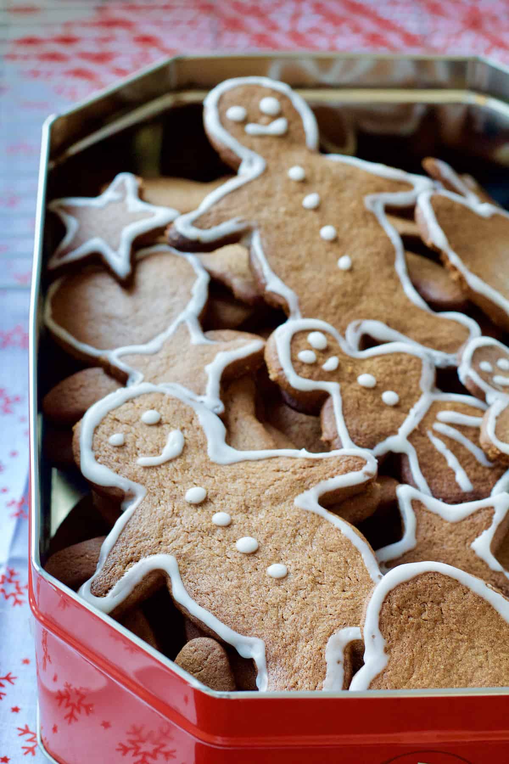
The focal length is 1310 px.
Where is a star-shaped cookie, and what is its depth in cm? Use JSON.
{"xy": [107, 225], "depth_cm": 46.0}
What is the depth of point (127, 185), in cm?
47.4
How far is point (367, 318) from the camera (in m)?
0.43
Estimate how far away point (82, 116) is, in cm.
48.6
